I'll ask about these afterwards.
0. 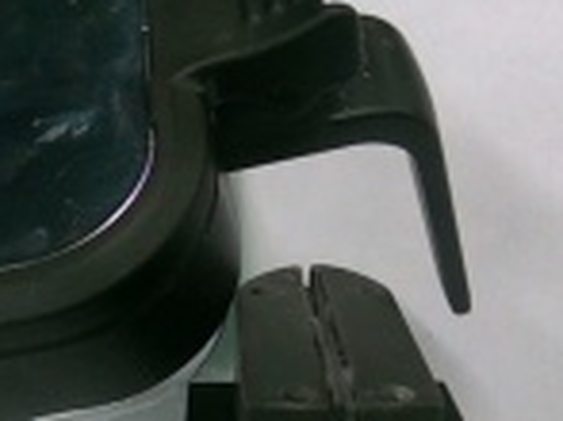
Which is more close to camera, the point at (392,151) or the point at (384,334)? The point at (384,334).
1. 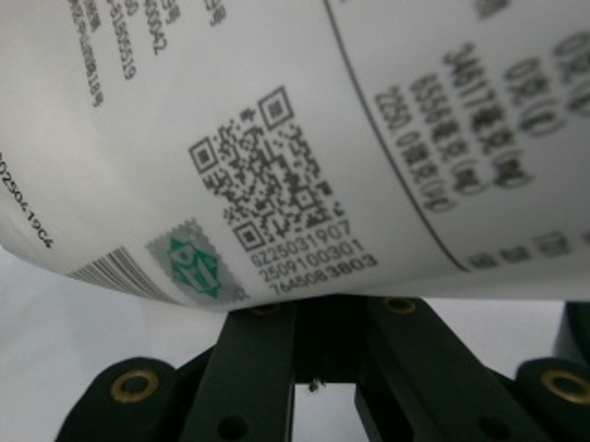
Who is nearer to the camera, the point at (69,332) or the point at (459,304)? The point at (459,304).
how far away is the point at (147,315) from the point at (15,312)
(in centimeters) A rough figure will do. 9 cm.
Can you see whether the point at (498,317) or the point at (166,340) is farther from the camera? The point at (166,340).
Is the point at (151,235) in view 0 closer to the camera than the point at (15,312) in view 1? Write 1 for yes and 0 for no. 1
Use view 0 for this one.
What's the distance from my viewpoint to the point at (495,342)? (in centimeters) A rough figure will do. 16 cm.
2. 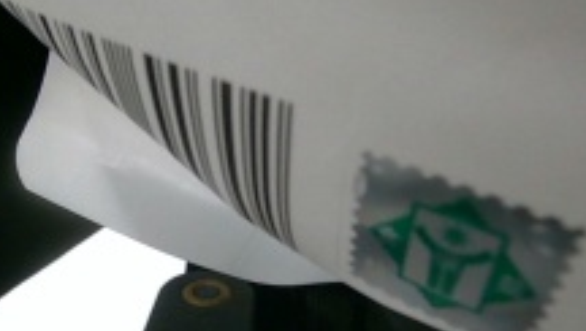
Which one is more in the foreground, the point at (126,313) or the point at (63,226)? The point at (126,313).
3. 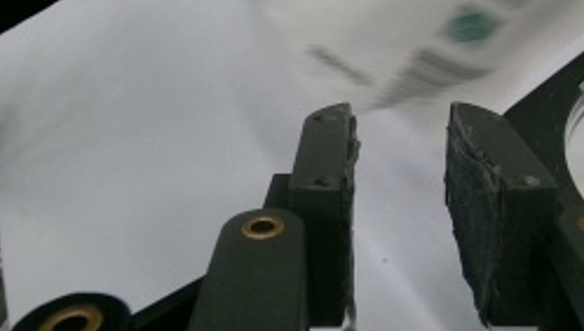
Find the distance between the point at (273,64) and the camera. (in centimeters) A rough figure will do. 28 cm.
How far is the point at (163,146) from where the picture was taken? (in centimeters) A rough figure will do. 27 cm.
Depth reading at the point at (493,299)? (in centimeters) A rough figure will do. 8 cm.
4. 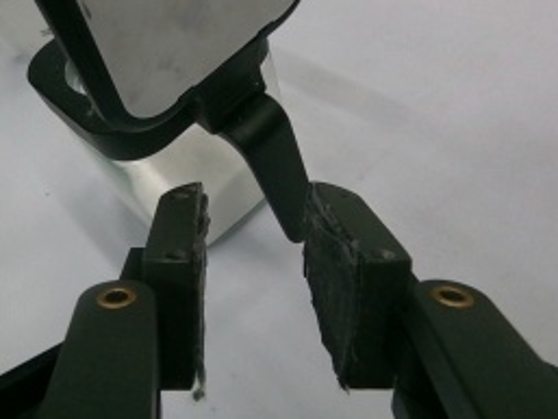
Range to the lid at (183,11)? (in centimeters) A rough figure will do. 10 cm.
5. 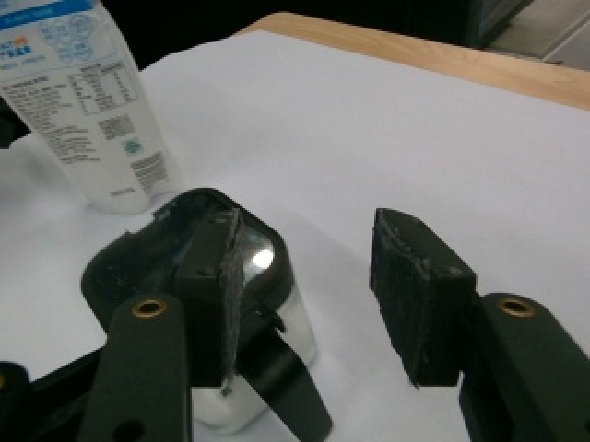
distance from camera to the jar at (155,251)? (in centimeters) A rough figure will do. 17 cm.
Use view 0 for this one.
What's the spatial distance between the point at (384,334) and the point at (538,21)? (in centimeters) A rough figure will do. 14 cm.
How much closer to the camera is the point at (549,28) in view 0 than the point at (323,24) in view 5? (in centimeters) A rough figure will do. 33 cm.
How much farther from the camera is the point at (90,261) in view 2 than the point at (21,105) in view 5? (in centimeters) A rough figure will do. 8 cm.
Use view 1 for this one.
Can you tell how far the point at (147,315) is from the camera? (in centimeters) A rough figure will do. 18 cm.
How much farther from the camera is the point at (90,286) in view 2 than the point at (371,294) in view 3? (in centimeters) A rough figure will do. 13 cm.
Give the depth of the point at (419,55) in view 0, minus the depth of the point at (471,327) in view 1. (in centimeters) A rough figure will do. 7 cm.
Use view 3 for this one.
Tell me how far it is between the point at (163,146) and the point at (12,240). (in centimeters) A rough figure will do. 8 cm.
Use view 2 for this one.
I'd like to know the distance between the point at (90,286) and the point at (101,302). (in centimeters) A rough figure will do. 2 cm.
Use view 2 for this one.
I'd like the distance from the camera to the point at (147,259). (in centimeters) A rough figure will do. 31 cm.
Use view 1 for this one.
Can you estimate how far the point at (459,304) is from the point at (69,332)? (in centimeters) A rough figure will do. 18 cm.
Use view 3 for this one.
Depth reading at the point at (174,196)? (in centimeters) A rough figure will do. 25 cm.
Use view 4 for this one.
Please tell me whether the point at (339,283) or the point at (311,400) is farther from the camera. The point at (311,400).
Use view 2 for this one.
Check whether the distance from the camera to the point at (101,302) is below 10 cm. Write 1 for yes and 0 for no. 0
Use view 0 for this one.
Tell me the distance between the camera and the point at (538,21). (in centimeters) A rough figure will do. 21 cm.
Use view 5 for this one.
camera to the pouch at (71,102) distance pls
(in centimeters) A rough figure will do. 25 cm.
